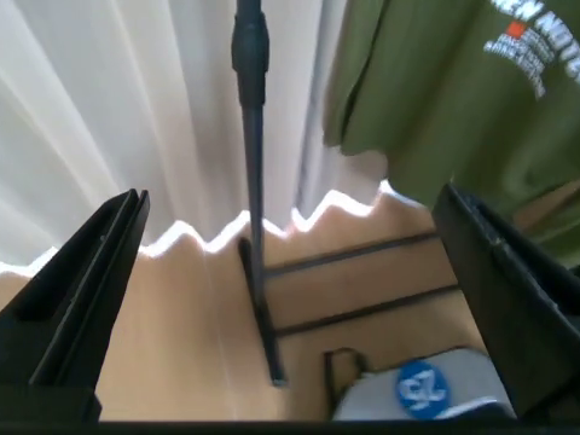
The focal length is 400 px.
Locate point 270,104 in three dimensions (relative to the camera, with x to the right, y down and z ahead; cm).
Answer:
(-3.8, -20.1, 70.1)

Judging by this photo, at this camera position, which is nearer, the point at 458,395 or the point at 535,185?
the point at 535,185

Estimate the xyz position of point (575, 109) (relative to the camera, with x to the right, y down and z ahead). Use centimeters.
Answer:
(29.7, -11.3, 43.6)

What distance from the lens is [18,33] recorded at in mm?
453

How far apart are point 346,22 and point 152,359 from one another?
84.9 cm

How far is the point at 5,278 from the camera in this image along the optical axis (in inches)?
39.63

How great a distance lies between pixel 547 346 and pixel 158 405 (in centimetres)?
97.7

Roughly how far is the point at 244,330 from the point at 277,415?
0.685ft

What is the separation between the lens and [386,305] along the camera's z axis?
1.036m

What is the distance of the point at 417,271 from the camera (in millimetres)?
1085

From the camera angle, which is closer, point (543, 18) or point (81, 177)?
point (543, 18)

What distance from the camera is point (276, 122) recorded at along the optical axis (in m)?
0.737

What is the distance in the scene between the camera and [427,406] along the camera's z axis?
2.498ft

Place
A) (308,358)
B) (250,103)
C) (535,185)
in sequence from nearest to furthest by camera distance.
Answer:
(250,103) < (535,185) < (308,358)

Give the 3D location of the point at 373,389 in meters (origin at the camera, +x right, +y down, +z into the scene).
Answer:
(0.166, 0.347, 0.813)

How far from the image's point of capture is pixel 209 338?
0.981 metres

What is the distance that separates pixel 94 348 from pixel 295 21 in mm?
539

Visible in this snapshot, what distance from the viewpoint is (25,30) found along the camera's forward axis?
44.8cm

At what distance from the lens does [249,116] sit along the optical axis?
39.4 cm

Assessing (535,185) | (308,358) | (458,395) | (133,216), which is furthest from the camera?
(308,358)

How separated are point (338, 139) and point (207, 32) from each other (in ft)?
0.966

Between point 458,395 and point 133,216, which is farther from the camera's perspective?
point 458,395

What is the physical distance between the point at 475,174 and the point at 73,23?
57.9 cm
